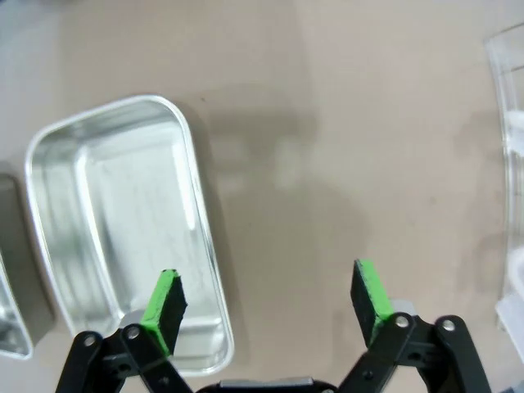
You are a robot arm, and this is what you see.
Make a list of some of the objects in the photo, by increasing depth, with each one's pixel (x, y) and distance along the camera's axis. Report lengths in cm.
1. silver metal tray: [25, 313], 19.1 cm
2. silver metal tray: [116, 201], 21.9 cm

